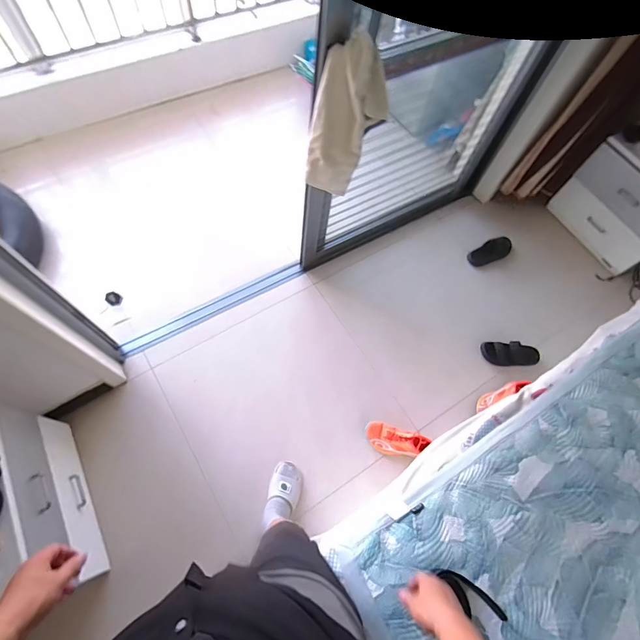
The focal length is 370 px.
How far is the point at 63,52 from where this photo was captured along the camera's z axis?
180.4cm

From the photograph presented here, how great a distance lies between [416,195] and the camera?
6.047 feet

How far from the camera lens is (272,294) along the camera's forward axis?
1.691m

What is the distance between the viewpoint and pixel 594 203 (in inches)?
68.47

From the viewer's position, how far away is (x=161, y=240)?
104.34 inches

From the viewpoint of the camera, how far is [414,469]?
1091 millimetres

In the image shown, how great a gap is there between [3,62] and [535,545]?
285.2 centimetres

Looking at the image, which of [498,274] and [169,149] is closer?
[498,274]

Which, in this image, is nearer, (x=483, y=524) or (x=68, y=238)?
(x=483, y=524)

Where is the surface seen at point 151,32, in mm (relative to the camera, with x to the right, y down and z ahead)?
(-854, -1458, 1899)

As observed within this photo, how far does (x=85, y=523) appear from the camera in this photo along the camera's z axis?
1.130 m

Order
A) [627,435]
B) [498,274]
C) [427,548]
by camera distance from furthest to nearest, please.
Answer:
[498,274] > [627,435] > [427,548]

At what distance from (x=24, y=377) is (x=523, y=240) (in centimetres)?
219.9

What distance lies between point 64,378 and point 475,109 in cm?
207.5

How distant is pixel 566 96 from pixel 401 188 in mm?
690

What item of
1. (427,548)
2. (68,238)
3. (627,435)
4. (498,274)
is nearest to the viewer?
(427,548)

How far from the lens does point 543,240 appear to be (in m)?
1.922

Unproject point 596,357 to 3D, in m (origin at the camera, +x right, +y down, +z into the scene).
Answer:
(0.906, 0.123, 1.227)

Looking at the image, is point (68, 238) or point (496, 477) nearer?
point (496, 477)

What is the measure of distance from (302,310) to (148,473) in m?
0.863

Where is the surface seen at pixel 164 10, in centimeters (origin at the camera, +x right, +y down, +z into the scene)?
(-76.9, -153.3, 185.4)

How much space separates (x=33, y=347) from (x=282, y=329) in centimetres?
85.4

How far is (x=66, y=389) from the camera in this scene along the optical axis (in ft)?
4.433
